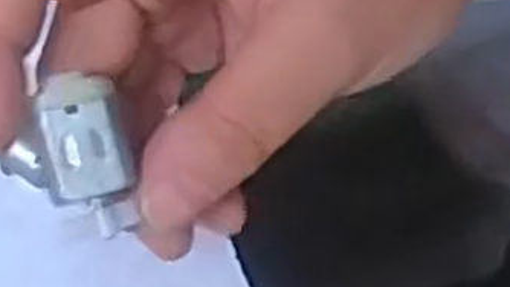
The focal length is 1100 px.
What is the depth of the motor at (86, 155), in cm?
23.7
